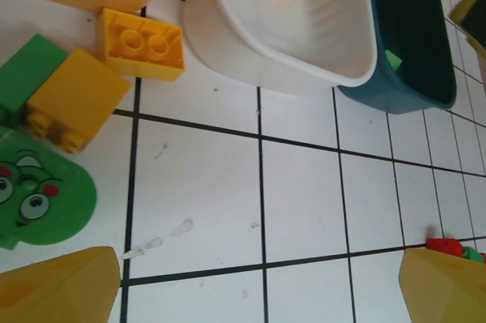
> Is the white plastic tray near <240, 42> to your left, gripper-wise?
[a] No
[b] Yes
b
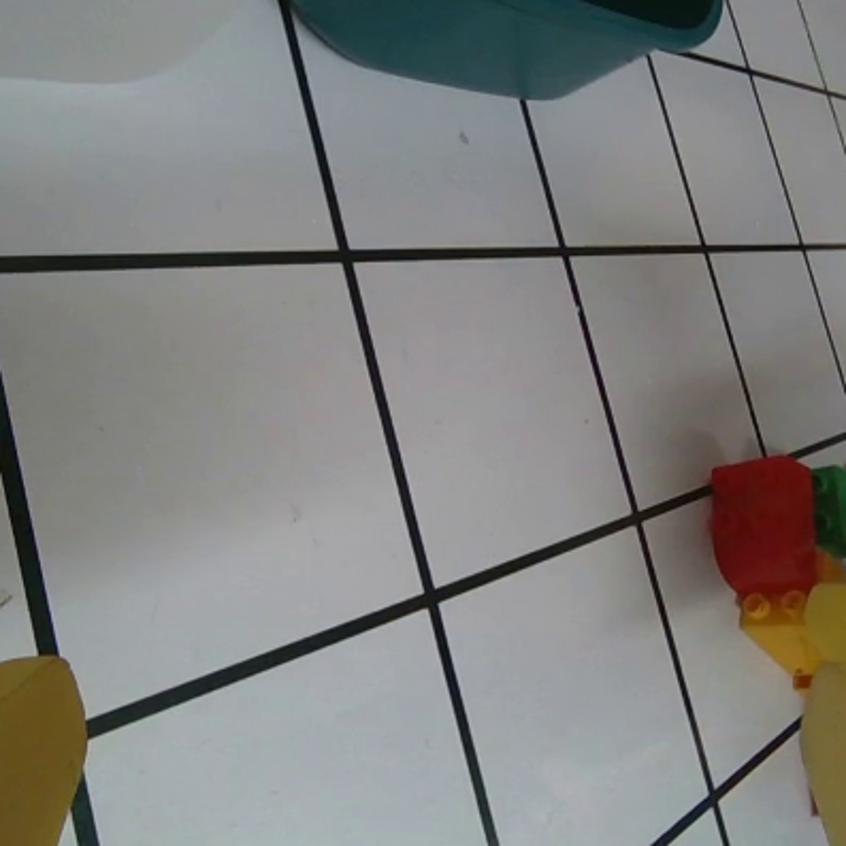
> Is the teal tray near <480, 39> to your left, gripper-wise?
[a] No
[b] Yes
a
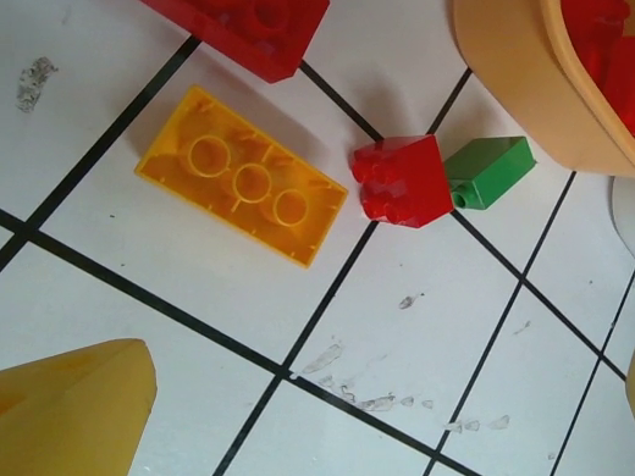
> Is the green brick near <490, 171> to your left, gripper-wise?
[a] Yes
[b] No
b
